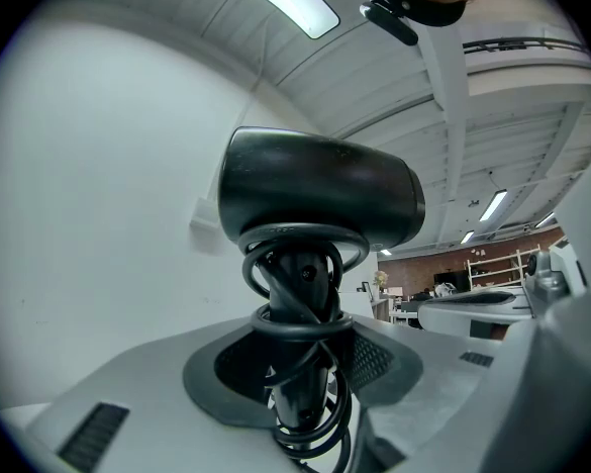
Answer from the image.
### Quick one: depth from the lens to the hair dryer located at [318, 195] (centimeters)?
8.1 cm.

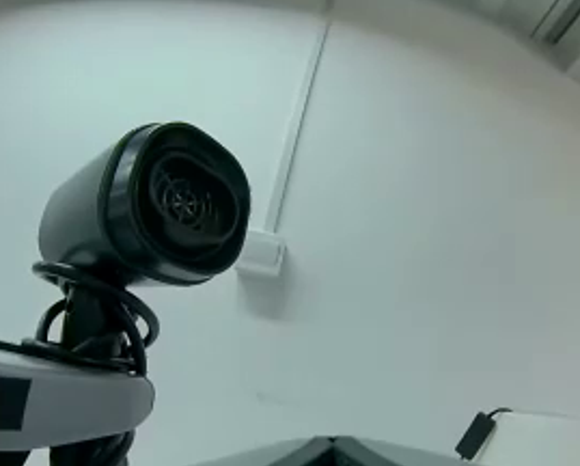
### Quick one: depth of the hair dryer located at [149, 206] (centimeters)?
11.8 cm.

